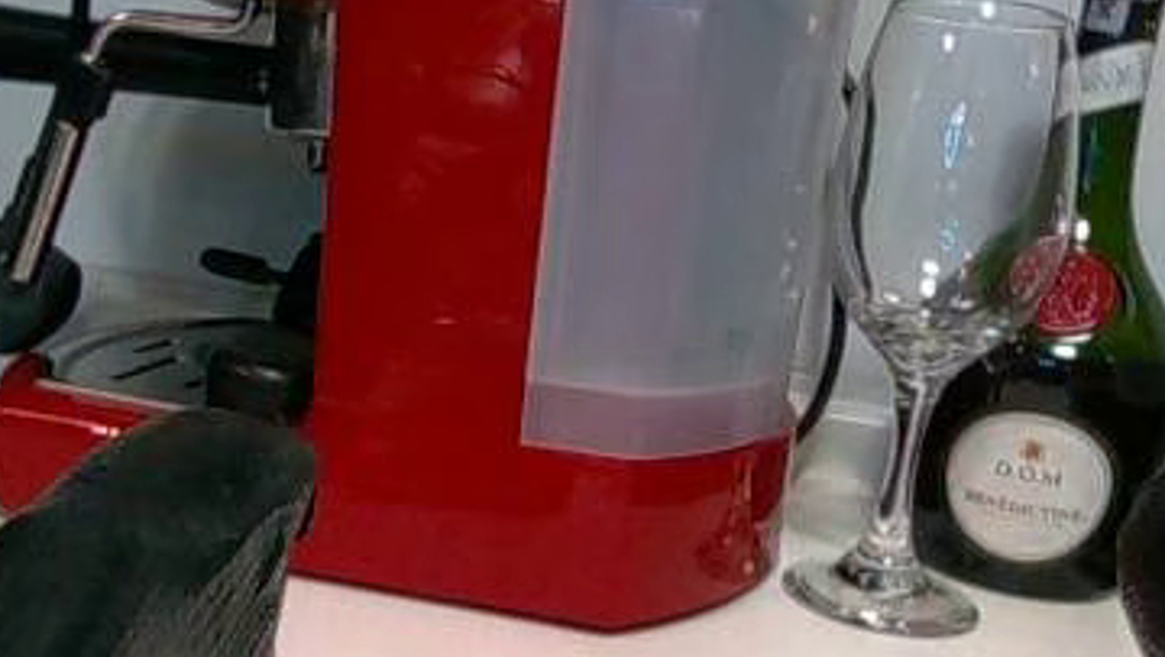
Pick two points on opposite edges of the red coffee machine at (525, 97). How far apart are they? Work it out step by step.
Actual size ≈ 23.2 cm
Edge pixels: (106, 20), (825, 152)
Apparent size = √((825 - 106)² + (152 - 20)²) = 731 px
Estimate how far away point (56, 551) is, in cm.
6.9
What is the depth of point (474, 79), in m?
0.366
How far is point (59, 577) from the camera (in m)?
0.068
